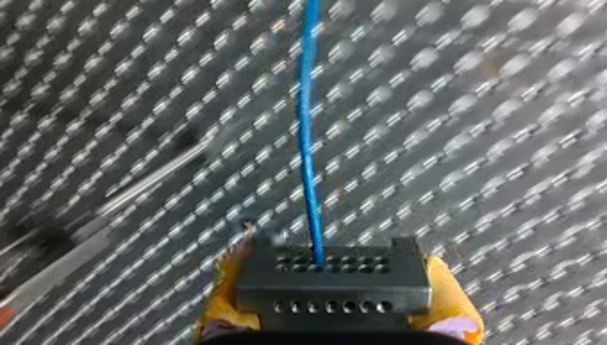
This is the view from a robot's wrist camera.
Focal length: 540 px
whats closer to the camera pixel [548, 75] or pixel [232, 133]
Pixel [548, 75], it seems.
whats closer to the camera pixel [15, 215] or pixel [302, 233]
Pixel [302, 233], it seems.
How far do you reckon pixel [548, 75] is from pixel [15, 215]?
They're about 13.3 inches apart.
